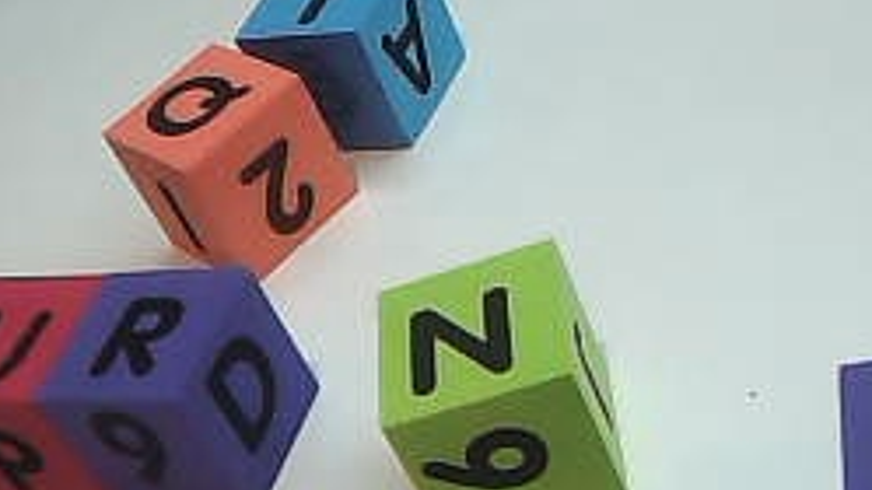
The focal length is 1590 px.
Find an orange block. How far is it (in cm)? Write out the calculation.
Pixel: (232, 159)
Edge pixels: (177, 71), (294, 246)
Apparent size = √((294 − 177)² + (246 − 71)²) = 211 px
Actual size ≈ 7.0 cm
Distance = focal length × actual size / apparent size = 1590 × 7.0 / 211 = 52.7 cm
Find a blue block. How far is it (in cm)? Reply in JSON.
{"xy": [355, 19], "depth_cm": 51.9}
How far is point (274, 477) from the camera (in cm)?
46.0
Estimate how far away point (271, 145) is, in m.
0.51
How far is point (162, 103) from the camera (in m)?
0.53
